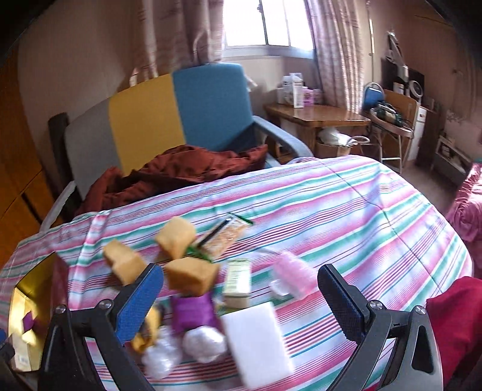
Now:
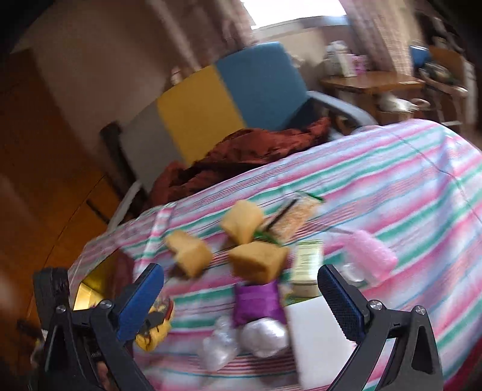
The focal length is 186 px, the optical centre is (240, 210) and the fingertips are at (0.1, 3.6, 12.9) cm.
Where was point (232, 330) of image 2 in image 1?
[174, 339]
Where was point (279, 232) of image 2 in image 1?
[210, 250]
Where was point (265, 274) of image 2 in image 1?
[199, 287]
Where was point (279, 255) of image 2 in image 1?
[213, 271]
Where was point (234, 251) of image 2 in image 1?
[169, 264]
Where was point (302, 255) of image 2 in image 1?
[232, 271]
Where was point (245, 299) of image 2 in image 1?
[183, 309]
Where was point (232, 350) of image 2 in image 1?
[175, 358]
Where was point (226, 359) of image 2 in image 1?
[171, 367]
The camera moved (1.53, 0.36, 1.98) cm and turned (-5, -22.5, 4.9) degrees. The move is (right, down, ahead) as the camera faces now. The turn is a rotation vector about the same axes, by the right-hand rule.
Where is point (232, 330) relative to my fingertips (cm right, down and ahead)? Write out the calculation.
Match in image 1: (174, 339)
Lens distortion: too large to triangulate
Depth ≈ 17.4 cm
Right of the camera ≈ -0.8 cm
Down from the camera ≈ 13.3 cm
From the fingertips = (right, down, depth) − fingertips = (-0.8, 13.3, 17.4) − (0.1, 3.6, 12.9) = (-0.9, 9.7, 4.5) cm
Between the fingers? no
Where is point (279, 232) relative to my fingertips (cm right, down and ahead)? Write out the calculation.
Match in image 1: (210, 250)
Lens distortion: small
Without the rotation = (210, 250) rotated by (5, 22.5, -4.9) degrees = (287, 233)
Disparity in x = 287 − 279 = 8 px, too small to triangulate
Depth ≈ 27.1 cm
Right of the camera ≈ 5.8 cm
Down from the camera ≈ 3.3 cm
From the fingertips = (right, down, depth) − fingertips = (5.8, 3.3, 27.1) − (0.1, 3.6, 12.9) = (5.7, -0.3, 14.2) cm
Between the fingers? no
